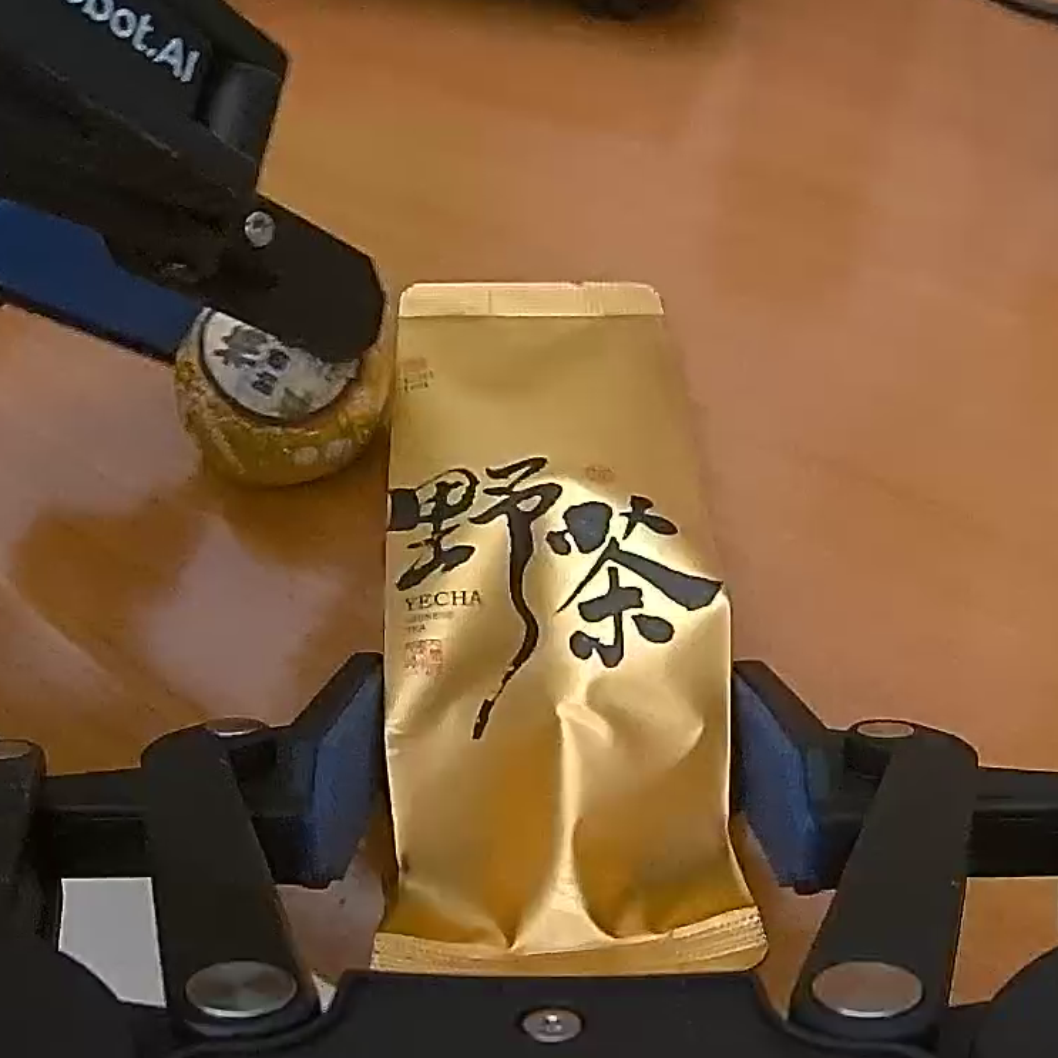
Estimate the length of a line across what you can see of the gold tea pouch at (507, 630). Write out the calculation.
True span ~ 5.2 cm
Edges: (385, 630), (732, 630)
Span in pixels = 732 - 385 = 347 px
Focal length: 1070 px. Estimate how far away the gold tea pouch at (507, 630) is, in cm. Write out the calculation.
Distance = focal length * true span / span in pixels = 1070 * 5.2 / 347 = 16.0 cm
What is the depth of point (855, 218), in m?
0.251
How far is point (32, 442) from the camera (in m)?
0.206
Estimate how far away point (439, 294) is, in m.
0.205
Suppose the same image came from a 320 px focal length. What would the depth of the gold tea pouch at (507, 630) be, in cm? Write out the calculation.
Distance = focal length * true span / span in pixels = 320 * 5.2 / 347 = 4.8 cm
